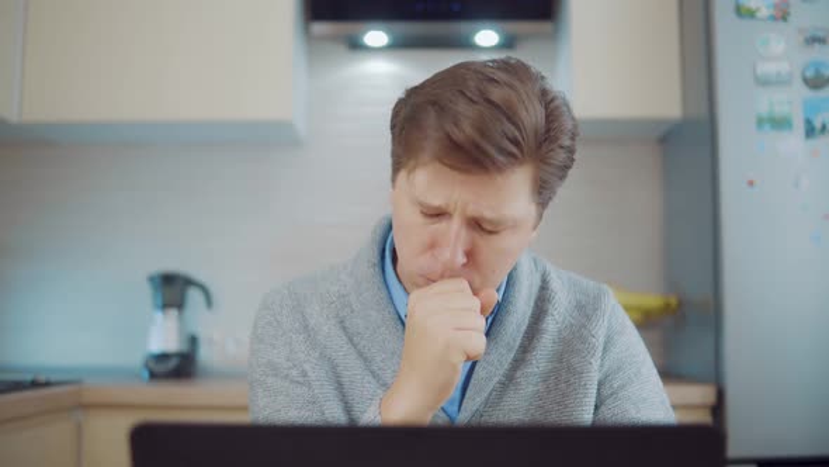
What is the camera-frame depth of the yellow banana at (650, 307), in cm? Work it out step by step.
Edge pixels: (614, 294), (679, 301)
Actual span across the view: about 18.9 cm
Apparent span = sqrt((679 - 614)^2 + (301 - 294)^2) = 65 px
Focal length: about 770 px
Distance = focal length * actual span / apparent span = 770 * 18.9 / 65 = 223.9 cm
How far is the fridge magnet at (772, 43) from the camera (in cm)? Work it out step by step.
Edge pixels: (756, 44), (786, 44)
Actual span across the view: about 7.6 cm
Apparent span = 786 - 756 = 30 px
Distance = focal length * actual span / apparent span = 770 * 7.6 / 30 = 195.1 cm
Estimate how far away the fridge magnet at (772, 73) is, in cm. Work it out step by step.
Edge pixels: (753, 73), (792, 73)
Actual span across the view: about 9.9 cm
Apparent span = 792 - 753 = 39 px
Distance = focal length * actual span / apparent span = 770 * 9.9 / 39 = 195.5 cm
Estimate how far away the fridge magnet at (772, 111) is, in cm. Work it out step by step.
Edge pixels: (755, 114), (793, 114)
Actual span across the view: about 9.6 cm
Apparent span = 793 - 755 = 38 px
Distance = focal length * actual span / apparent span = 770 * 9.6 / 38 = 194.5 cm
